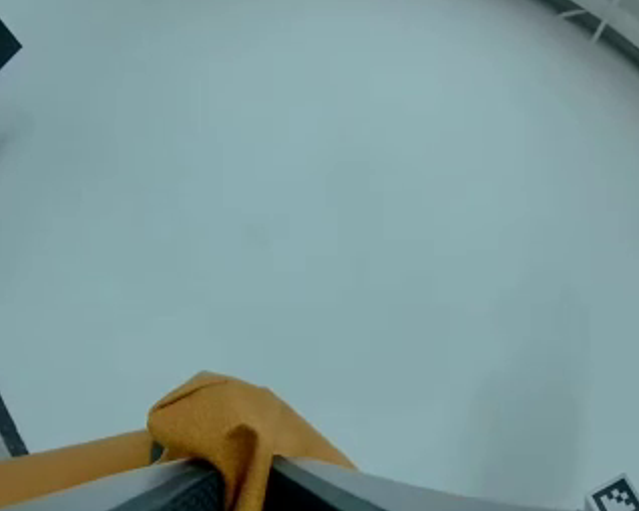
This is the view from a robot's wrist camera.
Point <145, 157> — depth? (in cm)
The depth of point <145, 157> is 84 cm.
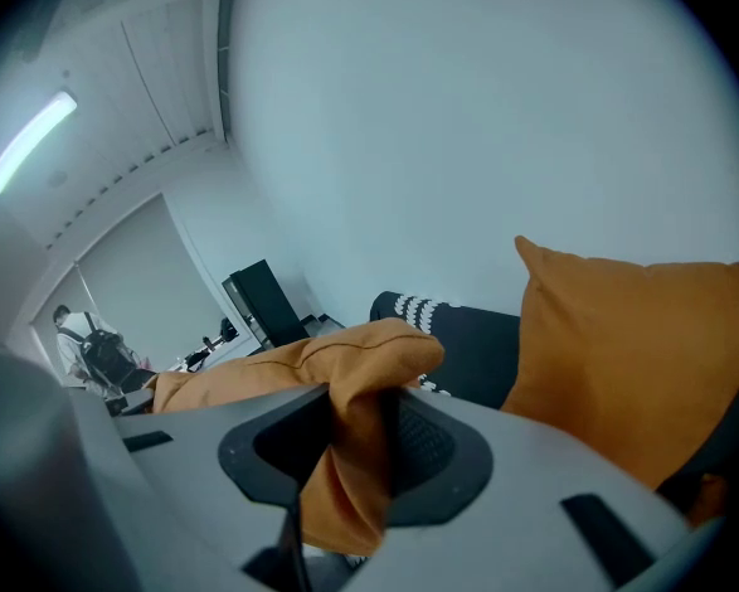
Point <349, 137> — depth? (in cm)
The depth of point <349, 137> is 50 cm.
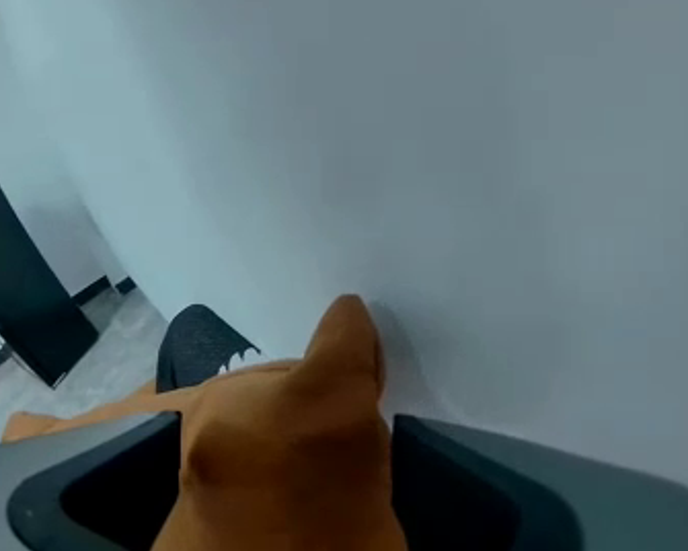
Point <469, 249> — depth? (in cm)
The depth of point <469, 249> is 9 cm.
